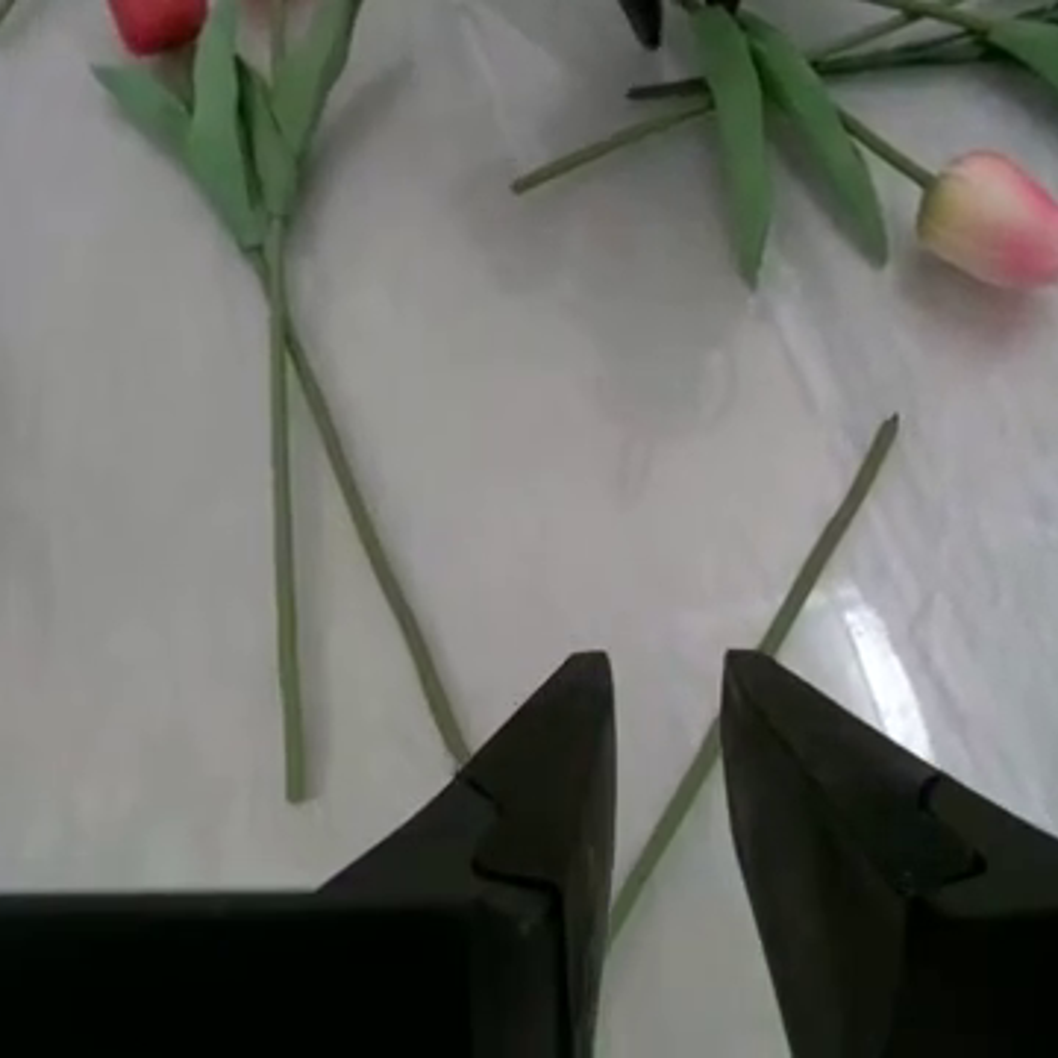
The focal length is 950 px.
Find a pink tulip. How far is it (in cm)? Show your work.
Location: (997, 230)
Endpoints: (938, 176), (1054, 280)
Size in the image = sqrt((1054 - 938)^2 + (280 - 176)^2) = 156 px
Actual size ≈ 4.4 cm
Distance = focal length * actual size / size in the image = 950 * 4.4 / 156 = 26.8 cm
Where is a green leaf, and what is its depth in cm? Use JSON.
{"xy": [1050, 48], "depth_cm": 29.9}
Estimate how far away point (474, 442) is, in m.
0.282
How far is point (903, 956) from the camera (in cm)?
5.8
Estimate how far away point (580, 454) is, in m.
0.277
